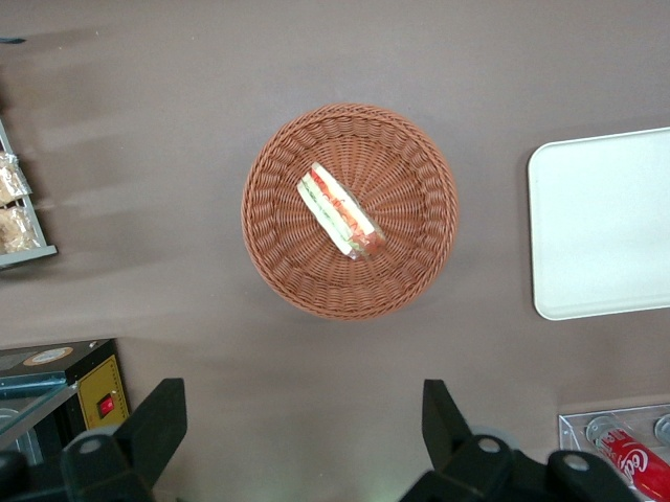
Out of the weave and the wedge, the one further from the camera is the weave.
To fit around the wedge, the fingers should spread 5 centimeters.
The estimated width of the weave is 29 centimeters.
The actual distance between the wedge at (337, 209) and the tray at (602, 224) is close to 40 centimeters.
